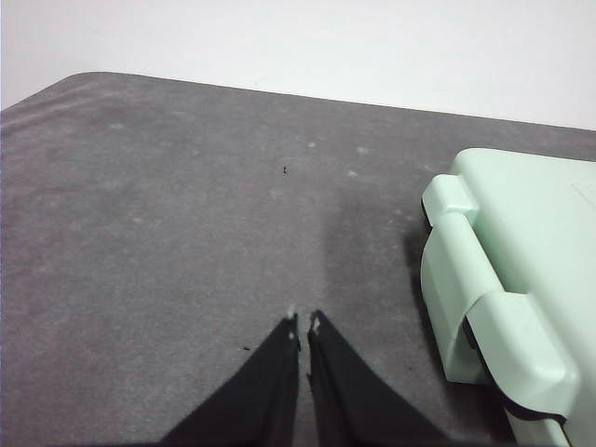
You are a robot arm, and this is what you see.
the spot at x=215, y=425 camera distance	7 cm
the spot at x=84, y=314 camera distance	26 cm
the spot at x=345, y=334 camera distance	27 cm
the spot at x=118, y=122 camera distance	52 cm
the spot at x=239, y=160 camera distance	47 cm
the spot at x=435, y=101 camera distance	70 cm
